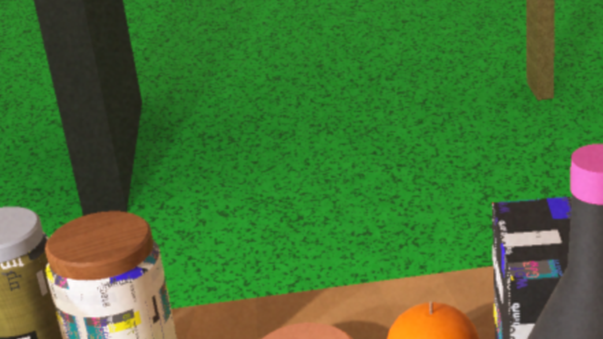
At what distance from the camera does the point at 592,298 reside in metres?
0.540

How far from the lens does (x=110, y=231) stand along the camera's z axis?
2.666 feet

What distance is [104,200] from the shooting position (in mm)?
2782

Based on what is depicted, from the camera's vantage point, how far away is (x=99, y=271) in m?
0.780

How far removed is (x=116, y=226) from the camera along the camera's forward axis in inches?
32.23

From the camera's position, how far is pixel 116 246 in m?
0.793

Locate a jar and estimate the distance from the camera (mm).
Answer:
(115, 312), 793 mm

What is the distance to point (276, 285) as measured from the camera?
96.60 inches
